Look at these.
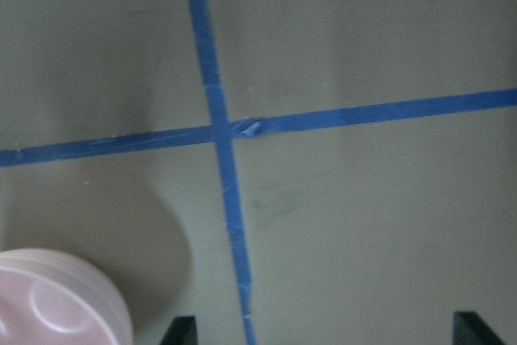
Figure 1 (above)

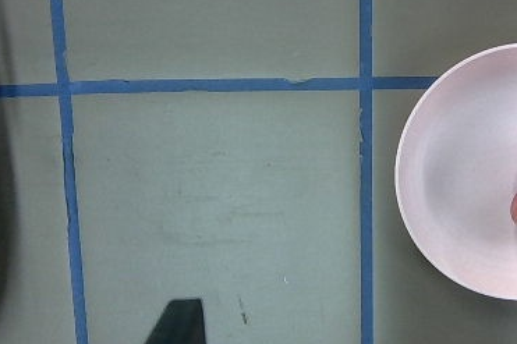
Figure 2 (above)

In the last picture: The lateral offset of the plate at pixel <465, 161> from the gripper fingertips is 70 mm right.
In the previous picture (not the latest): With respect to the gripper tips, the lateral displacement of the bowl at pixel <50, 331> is 167 mm left.
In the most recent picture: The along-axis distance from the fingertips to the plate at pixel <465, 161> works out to 356 mm.
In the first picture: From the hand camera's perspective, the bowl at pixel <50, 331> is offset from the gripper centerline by 55 mm down.
